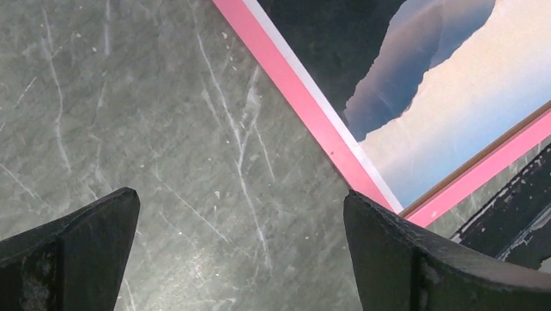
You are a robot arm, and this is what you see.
- Find the distance between the spot at pixel (x=419, y=8) and the camera.
- 38.4 cm.
- which one closer to camera, the spot at pixel (x=128, y=230) or the spot at pixel (x=458, y=119)?
- The spot at pixel (x=128, y=230).
- Given the spot at pixel (x=51, y=38) and the spot at pixel (x=320, y=200), return the one farther from the camera.
- The spot at pixel (x=320, y=200).
- depth of the spot at pixel (x=343, y=63)
- 36.9 cm.
- Report the point-to-point distance between the spot at pixel (x=128, y=230) and the spot at pixel (x=451, y=53).
- 38.2 cm.
